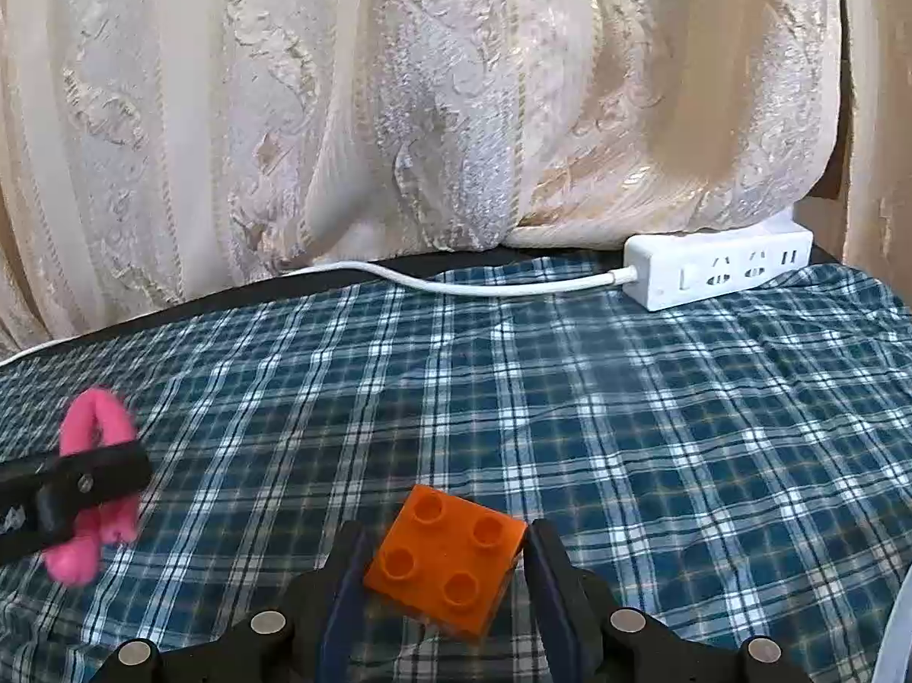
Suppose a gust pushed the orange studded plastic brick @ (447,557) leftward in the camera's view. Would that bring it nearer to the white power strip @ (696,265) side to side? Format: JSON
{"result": "no"}
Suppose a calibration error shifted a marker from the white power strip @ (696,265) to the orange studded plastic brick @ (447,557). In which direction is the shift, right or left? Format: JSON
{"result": "left"}
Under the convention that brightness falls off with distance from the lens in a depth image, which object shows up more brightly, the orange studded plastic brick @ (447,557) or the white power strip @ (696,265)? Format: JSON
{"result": "the orange studded plastic brick"}
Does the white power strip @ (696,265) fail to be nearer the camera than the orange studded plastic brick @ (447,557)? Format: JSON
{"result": "yes"}
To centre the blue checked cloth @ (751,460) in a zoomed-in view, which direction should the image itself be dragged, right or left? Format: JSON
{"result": "left"}
